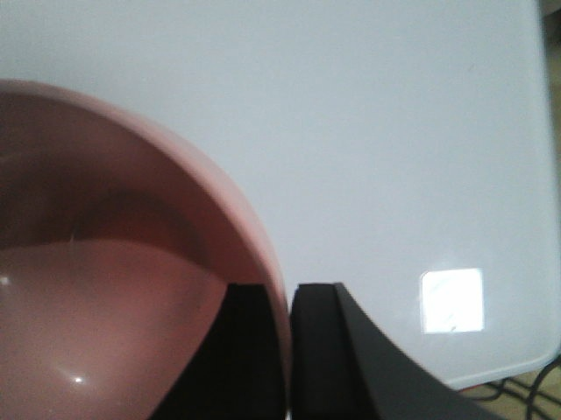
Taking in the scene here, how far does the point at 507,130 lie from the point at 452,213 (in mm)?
101

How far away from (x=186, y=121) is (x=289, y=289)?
14.1 cm

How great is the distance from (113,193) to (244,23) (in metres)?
0.191

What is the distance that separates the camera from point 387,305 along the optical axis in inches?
13.70

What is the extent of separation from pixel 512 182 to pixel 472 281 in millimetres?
101

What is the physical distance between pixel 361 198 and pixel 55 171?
0.775ft

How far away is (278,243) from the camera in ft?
1.036

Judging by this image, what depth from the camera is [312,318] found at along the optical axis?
0.322 ft

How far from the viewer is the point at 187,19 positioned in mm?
299

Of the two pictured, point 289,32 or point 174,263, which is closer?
point 174,263

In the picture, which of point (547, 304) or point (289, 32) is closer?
point (289, 32)

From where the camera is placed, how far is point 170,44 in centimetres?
29.4

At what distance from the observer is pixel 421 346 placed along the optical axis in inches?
14.07

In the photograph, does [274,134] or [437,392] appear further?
[274,134]

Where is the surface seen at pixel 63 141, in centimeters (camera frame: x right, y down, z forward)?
(-7.5, -2.0, 15.1)

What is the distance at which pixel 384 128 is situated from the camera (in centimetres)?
35.3

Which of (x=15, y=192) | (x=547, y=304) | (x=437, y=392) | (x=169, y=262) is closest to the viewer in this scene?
(x=437, y=392)

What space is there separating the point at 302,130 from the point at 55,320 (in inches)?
8.45

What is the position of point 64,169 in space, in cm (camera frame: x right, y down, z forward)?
(-7.9, -1.1, 16.0)

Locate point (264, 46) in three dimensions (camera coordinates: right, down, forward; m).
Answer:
(-0.010, -0.113, 0.319)

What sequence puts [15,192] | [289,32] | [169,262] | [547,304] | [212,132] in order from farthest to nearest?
[547,304] → [289,32] → [212,132] → [169,262] → [15,192]

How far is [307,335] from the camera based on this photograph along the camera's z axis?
0.303 feet

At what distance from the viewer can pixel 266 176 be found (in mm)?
314
